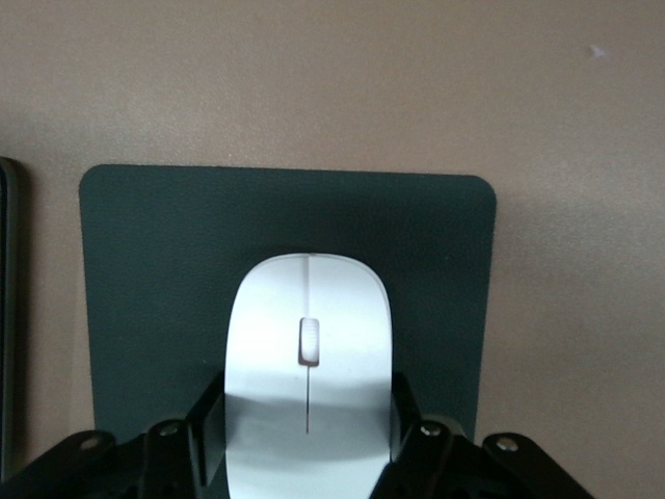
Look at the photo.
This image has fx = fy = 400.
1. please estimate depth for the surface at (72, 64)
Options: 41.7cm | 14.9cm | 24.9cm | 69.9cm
14.9cm
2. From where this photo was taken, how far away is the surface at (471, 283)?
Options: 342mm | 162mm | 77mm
162mm
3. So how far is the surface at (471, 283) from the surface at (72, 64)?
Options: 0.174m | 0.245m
0.174m
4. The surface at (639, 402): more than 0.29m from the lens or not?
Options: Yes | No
No
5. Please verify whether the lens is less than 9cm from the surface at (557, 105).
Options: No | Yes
No
